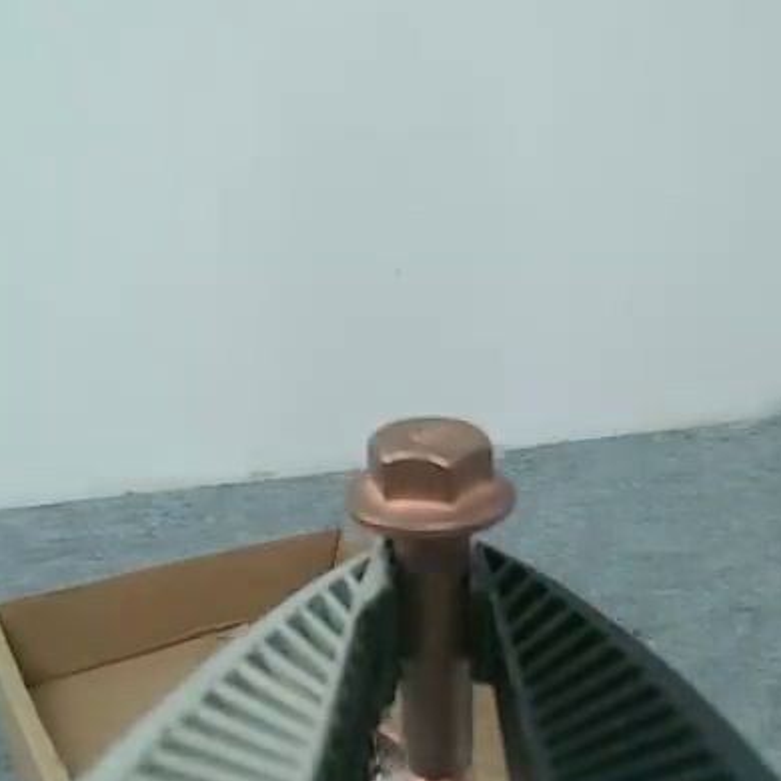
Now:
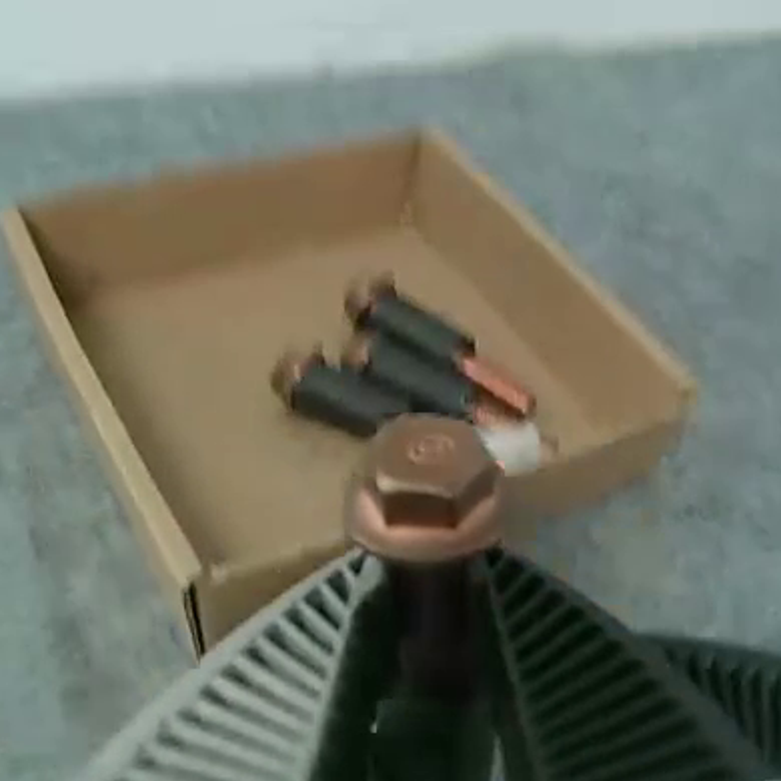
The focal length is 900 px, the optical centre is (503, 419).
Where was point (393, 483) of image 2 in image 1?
moved
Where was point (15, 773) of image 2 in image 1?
out of view
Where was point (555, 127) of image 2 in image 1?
hidden
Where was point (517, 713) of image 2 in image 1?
on the gripper
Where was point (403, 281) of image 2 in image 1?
hidden
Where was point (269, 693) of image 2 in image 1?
on the gripper
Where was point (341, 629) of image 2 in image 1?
on the gripper
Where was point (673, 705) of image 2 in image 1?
on the gripper
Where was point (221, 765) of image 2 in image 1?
on the gripper
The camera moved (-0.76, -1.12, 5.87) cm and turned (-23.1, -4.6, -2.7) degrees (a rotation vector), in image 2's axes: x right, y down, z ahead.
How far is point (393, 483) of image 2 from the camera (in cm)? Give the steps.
Same point in image 1: it moved, so can't triangulate
Estimated depth ≈ 11.2 cm
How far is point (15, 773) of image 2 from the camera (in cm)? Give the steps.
Same point in image 1: out of view, so can't triangulate
Estimated depth ≈ 19.3 cm
